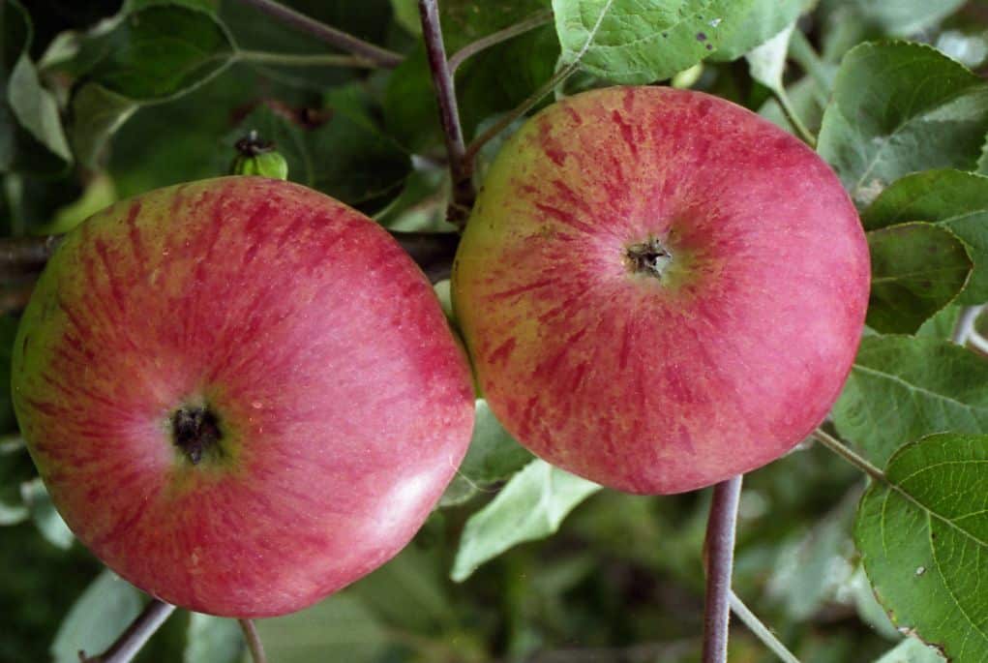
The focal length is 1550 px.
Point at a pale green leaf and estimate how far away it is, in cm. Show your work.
Location: (520, 515)
Edge pixels: (451, 574), (573, 475)
Size in the image = sqrt((573 - 451)^2 + (574 - 475)^2) = 157 px
Real size: about 3.6 cm
Depth = focal length * real size / size in the image = 1550 * 3.6 / 157 = 35.5 cm
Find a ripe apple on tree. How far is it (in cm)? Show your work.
Location: (238, 394)
Edge pixels: (33, 295), (439, 489)
Size in the image = sqrt((439 - 33)^2 + (489 - 295)^2) = 450 px
Real size: about 7.4 cm
Depth = focal length * real size / size in the image = 1550 * 7.4 / 450 = 25.5 cm
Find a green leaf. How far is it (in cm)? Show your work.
Location: (334, 148)
Edge pixels: (241, 123), (407, 172)
Size in the image = sqrt((407 - 241)^2 + (172 - 123)^2) = 173 px
Real size: about 3.8 cm
Depth = focal length * real size / size in the image = 1550 * 3.8 / 173 = 34.0 cm
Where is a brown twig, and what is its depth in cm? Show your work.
Location: (499, 38)
Edge pixels: (450, 61), (552, 12)
Size in the image = sqrt((552 - 450)^2 + (61 - 12)^2) = 113 px
Real size: about 2.1 cm
Depth = focal length * real size / size in the image = 1550 * 2.1 / 113 = 28.8 cm
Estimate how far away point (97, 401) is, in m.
0.256
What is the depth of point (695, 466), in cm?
26.1
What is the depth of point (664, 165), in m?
0.261
